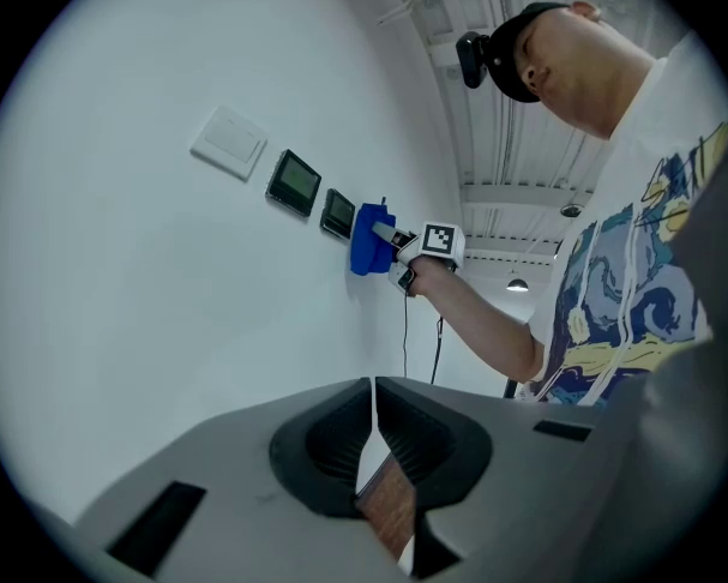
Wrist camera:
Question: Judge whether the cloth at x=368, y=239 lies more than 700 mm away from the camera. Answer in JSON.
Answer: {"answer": false}

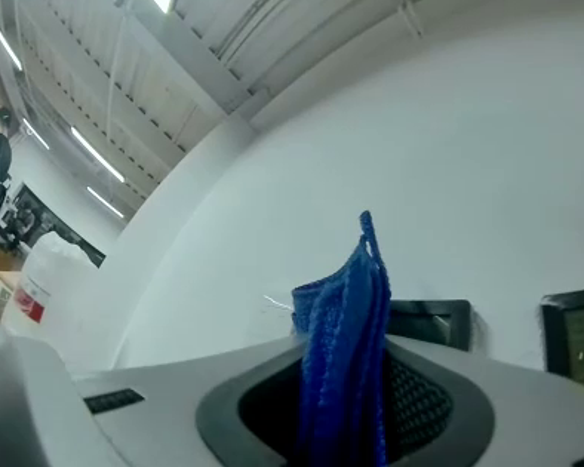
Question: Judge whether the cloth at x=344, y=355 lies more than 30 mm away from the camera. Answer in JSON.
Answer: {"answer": true}

